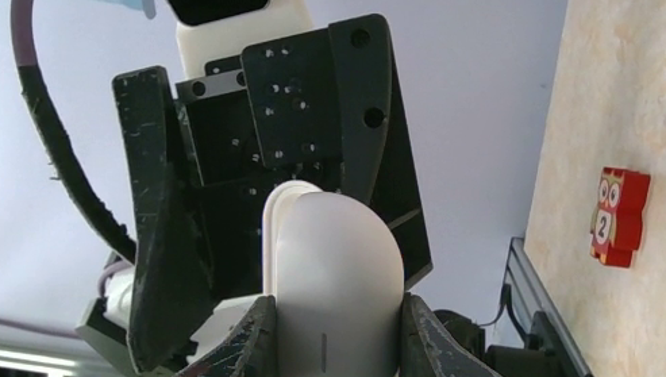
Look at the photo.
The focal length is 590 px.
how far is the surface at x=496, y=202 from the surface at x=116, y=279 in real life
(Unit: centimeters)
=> about 50.9 centimeters
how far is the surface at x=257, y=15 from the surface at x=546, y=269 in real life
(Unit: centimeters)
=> about 49.0 centimeters
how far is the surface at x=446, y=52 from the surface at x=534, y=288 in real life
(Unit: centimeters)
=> about 31.4 centimeters
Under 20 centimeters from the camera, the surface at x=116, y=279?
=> no
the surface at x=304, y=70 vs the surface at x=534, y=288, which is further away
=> the surface at x=534, y=288
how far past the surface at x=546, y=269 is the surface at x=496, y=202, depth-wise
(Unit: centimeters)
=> about 16.6 centimeters
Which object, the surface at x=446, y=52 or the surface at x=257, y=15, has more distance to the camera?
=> the surface at x=446, y=52
